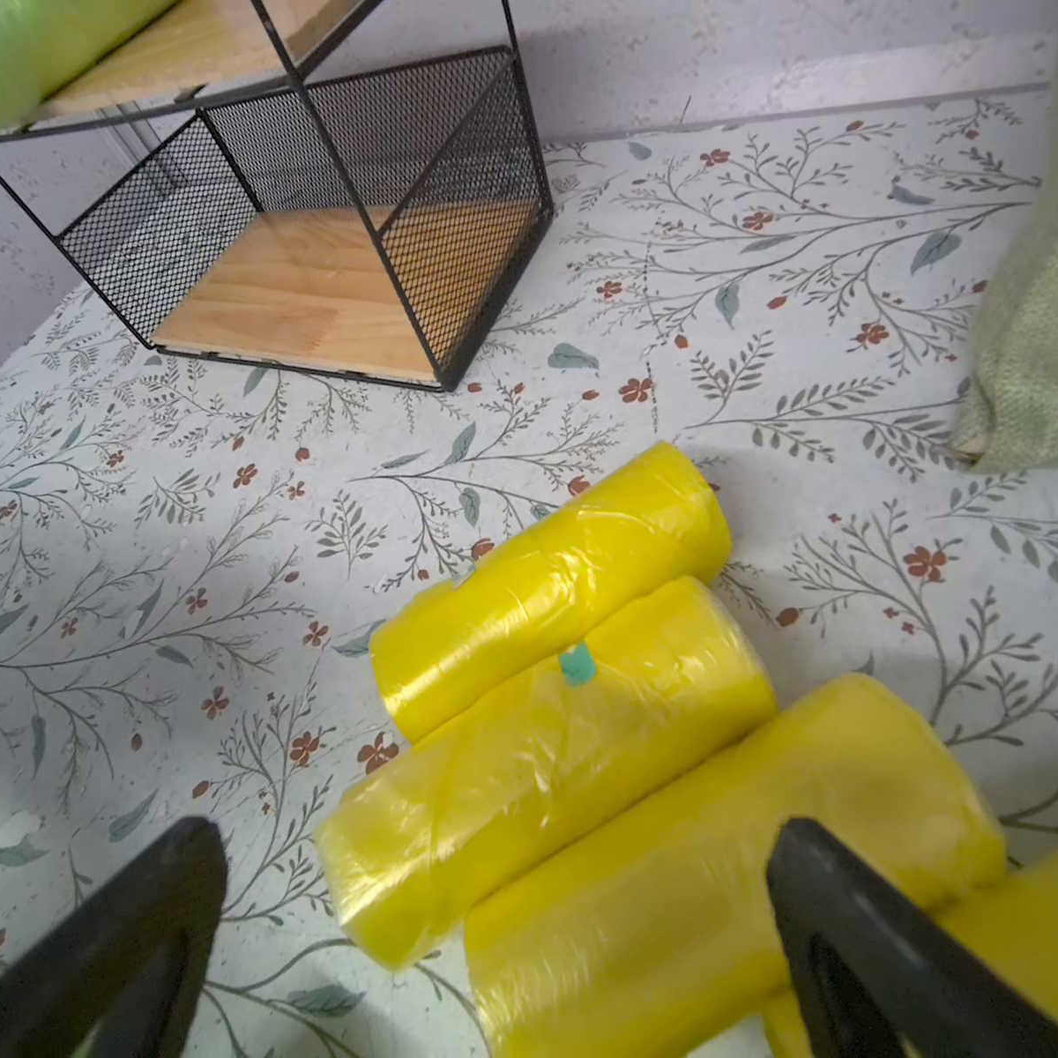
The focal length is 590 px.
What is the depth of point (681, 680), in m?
0.172
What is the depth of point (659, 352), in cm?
31.6
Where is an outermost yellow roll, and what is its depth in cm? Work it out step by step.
Position in the image: (640, 531)
Edge pixels: (383, 699), (712, 493)
Size in pixels = √((712 - 383)² + (699 - 493)²) = 388 px
Actual size ≈ 13.3 cm
Distance = focal length · actual size / size in pixels = 590 · 13.3 / 388 = 20.2 cm
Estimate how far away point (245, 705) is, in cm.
27.6
